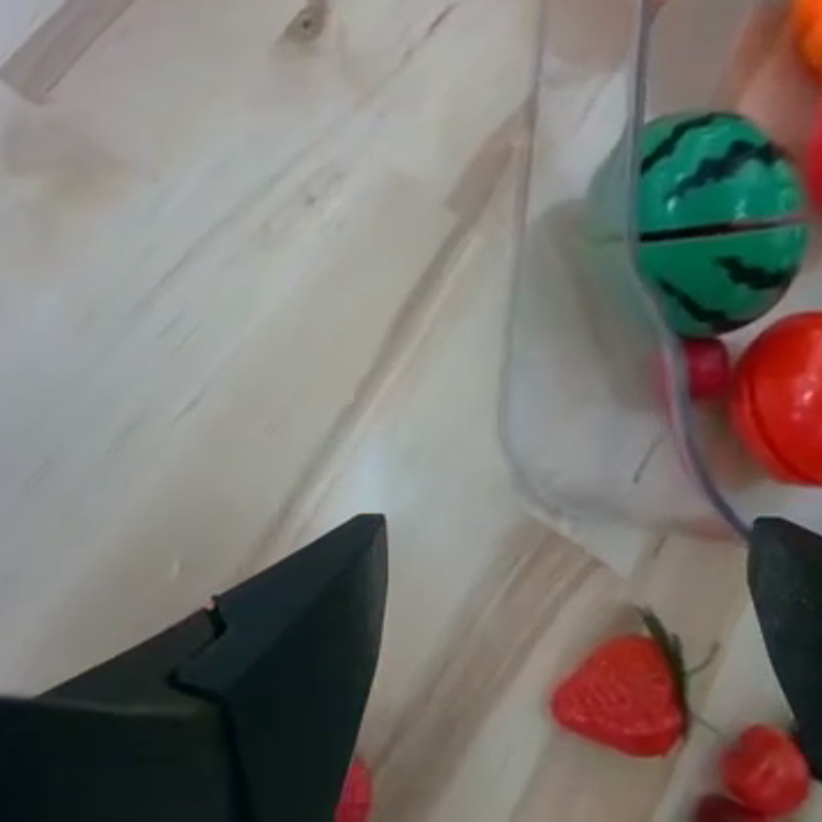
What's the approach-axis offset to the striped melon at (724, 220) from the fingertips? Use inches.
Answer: 4
